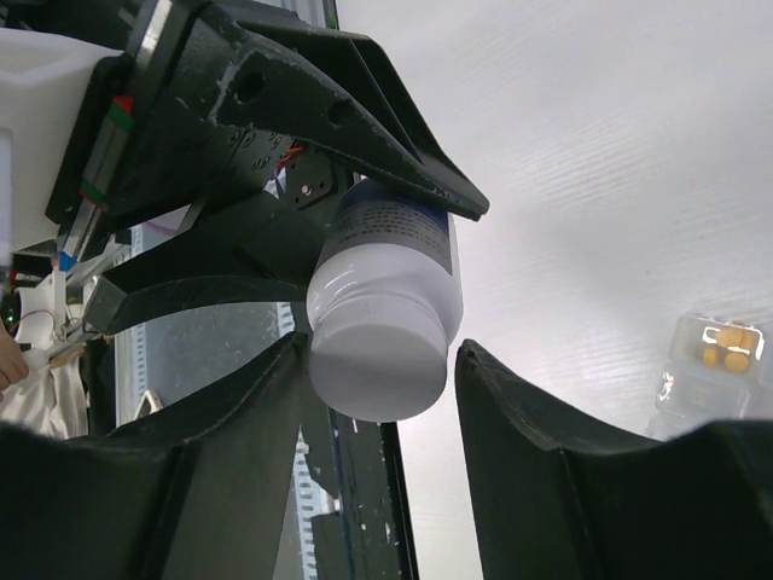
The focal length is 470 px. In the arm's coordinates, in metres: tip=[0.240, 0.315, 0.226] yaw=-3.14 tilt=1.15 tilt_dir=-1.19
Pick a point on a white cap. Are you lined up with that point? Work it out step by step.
White cap: pixel (379, 347)
Going straight down, the gripper lands at: (379, 346)
Error right in the image: about 0.016 m
Error up in the image: about 0.000 m
Image right, in the arm's axes = (cos(yaw), sin(yaw)) = (cos(-3.14), sin(-3.14)) = (-1.000, -0.002)
Image up, in the arm's axes = (-sin(yaw), cos(yaw)) = (0.002, -1.000)
Move = error right * image right + error up * image up = 0.016 * (-1.000, -0.002) + 0.000 * (0.002, -1.000) = (-0.016, 0.000) m
Target = tip + move = (0.240, 0.315) + (-0.016, 0.000) = (0.224, 0.315) m
Length of the move = sqrt((-0.016)^2 + 0.000^2) = 0.016 m
Lined up (within 0.02 m)? 0.016 < 0.02, so yes
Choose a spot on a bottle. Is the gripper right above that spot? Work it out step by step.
Bottle: pixel (384, 307)
Going straight down, the gripper lands at: (379, 346)
Error right in the image: about 0.016 m
Error up in the image: about 0.010 m
Image right, in the arm's axes = (cos(yaw), sin(yaw)) = (cos(-3.14), sin(-3.14)) = (-1.000, -0.002)
Image up, in the arm's axes = (-sin(yaw), cos(yaw)) = (0.002, -1.000)
Move = error right * image right + error up * image up = 0.016 * (-1.000, -0.002) + 0.010 * (0.002, -1.000) = (-0.016, -0.010) m
Target = tip + move = (0.240, 0.315) + (-0.016, -0.010) = (0.224, 0.305) m
Length of the move = sqrt((-0.016)^2 + (-0.010)^2) = 0.019 m
Lined up (within 0.02 m)? 0.019 < 0.02, so yes
